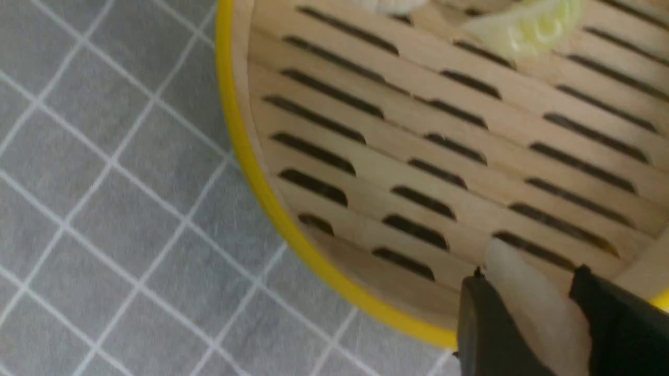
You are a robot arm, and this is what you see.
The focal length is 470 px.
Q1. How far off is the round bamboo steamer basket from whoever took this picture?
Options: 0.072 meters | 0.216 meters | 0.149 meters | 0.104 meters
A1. 0.216 meters

